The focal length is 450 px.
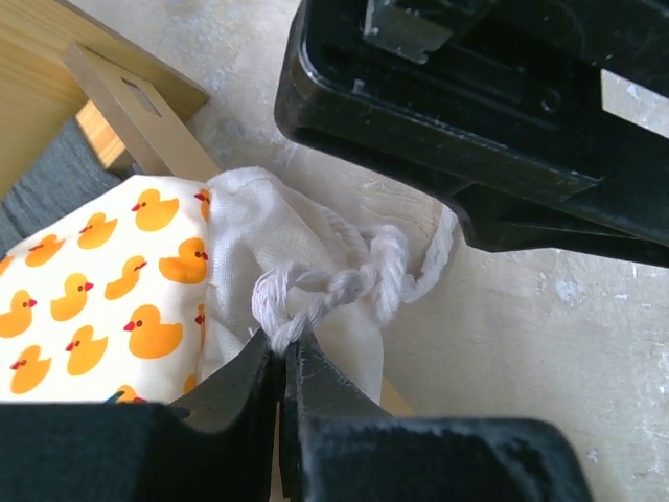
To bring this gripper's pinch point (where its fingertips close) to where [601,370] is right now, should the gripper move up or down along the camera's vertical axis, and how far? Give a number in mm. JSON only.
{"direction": "down", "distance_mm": 32}

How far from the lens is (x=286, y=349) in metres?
0.118

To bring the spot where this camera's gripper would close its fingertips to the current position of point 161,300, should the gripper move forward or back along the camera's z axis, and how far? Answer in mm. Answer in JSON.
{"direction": "back", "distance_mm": 22}

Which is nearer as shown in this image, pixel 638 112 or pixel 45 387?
pixel 45 387

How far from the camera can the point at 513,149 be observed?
63mm

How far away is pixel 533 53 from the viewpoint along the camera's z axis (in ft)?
0.216

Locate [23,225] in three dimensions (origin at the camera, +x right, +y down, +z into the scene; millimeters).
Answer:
(-147, -12, 204)

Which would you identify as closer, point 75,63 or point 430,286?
point 75,63

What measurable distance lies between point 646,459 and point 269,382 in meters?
0.213

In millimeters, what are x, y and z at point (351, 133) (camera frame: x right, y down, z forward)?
(2, -17, 64)

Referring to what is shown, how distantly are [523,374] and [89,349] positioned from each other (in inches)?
7.83

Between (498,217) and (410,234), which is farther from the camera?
(410,234)

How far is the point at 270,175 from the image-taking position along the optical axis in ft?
0.517

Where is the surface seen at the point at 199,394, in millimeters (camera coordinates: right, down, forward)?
(-26, 27, 84)

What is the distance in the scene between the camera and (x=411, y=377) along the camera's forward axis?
0.243 m

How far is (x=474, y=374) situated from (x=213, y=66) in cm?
23.2

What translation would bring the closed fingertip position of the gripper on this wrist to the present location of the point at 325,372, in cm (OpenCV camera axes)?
(1.4, 0.1, -4.9)

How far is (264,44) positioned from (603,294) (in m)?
0.226

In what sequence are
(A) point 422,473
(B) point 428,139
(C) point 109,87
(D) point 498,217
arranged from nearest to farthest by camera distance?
(A) point 422,473 → (B) point 428,139 → (D) point 498,217 → (C) point 109,87

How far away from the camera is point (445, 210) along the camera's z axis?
236mm

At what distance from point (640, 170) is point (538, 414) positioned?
18.3cm

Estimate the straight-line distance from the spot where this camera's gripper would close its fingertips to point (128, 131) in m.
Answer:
0.098

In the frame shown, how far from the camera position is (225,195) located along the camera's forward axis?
0.150 m

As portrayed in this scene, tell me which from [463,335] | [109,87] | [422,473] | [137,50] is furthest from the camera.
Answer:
[463,335]

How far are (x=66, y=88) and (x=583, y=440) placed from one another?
0.292 metres

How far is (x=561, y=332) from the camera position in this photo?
226mm

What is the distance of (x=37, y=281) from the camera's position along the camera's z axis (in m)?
0.144
